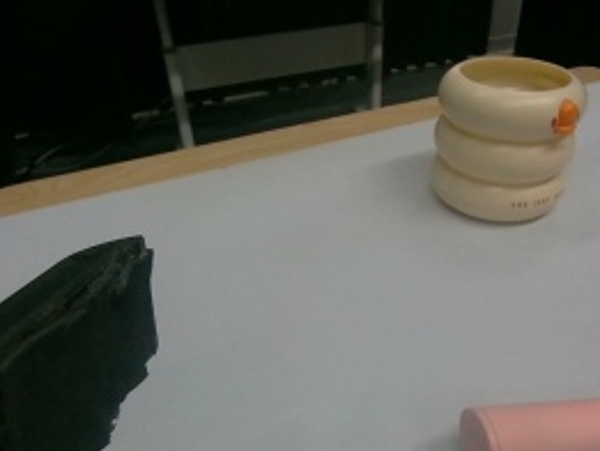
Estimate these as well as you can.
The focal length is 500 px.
So which is further, the surface at <479, 79> or the surface at <509, 268>?
a: the surface at <509, 268>
b: the surface at <479, 79>
Answer: b: the surface at <479, 79>
The surface at <33, 219> and the surface at <486, 445>: which one is nearer to the camera?
a: the surface at <486, 445>
b: the surface at <33, 219>
Answer: a: the surface at <486, 445>
What's the camera's distance to the surface at <559, 194>?
a: 53 cm
b: 24 cm
c: 77 cm
d: 36 cm
Answer: d: 36 cm
Measure the straight-line distance from the surface at <509, 268> to the surface at <228, 297>.
a: 43 cm
b: 18 cm
c: 12 cm
d: 28 cm
Answer: b: 18 cm
What distance is the surface at <228, 297> from the camera at?
a: 17 cm
b: 31 cm
c: 9 cm
Answer: b: 31 cm
Where along the depth axis is the surface at <571, 51>, counting from the camera?
a: 357 cm
b: 77 cm
c: 128 cm
d: 214 cm
Answer: c: 128 cm
In the actual world, the surface at <559, 194> is how far from the surface at <571, 51>?
a: 116 cm
b: 48 cm
c: 75 cm
Answer: a: 116 cm
How far is the surface at <479, 79> from the surface at <486, 445>?
a: 42 cm
b: 27 cm
Answer: b: 27 cm
